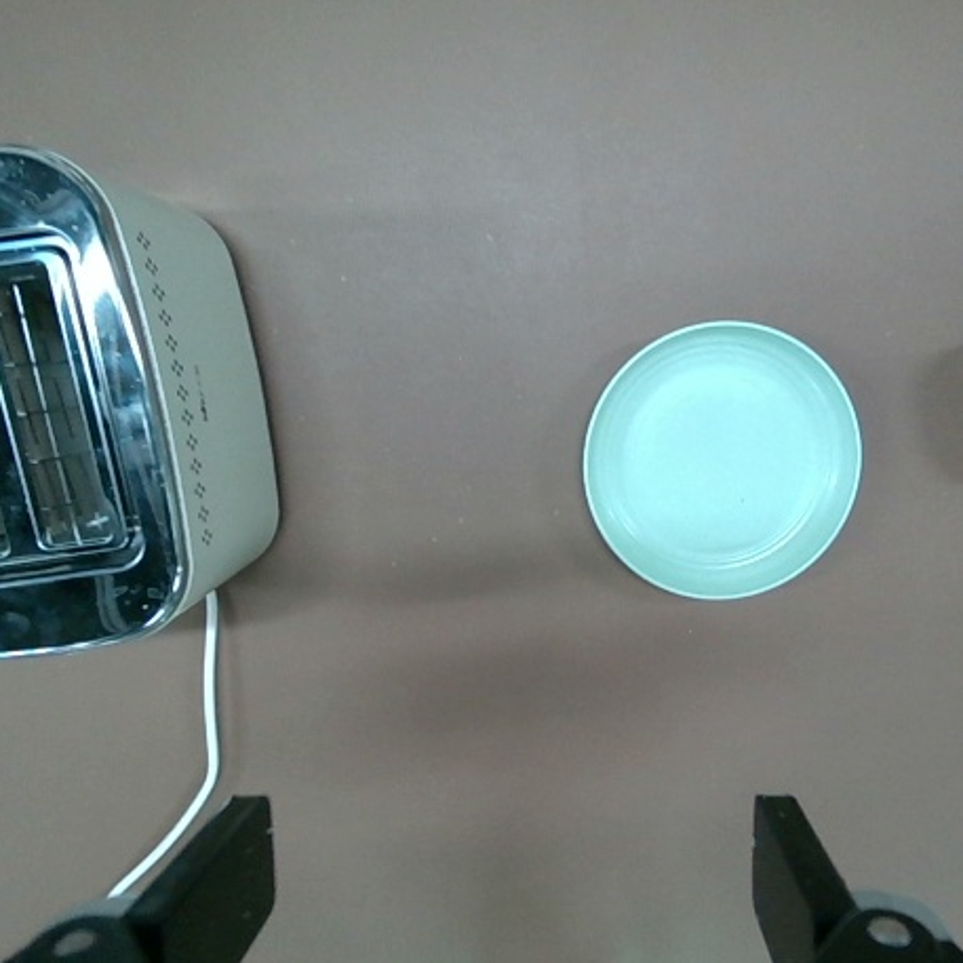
[request] Does the end effector need a leftward or rightward shift to align with the toaster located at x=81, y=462?
[reply] left
[request] What's the approach-axis offset to the toaster from the fingertips (centimeters)? Number only.
[reply] 26.7
